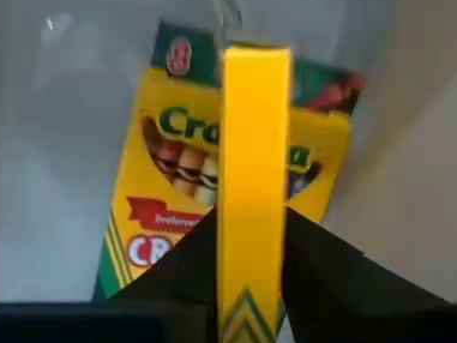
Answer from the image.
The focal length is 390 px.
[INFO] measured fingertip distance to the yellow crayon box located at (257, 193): 2 in
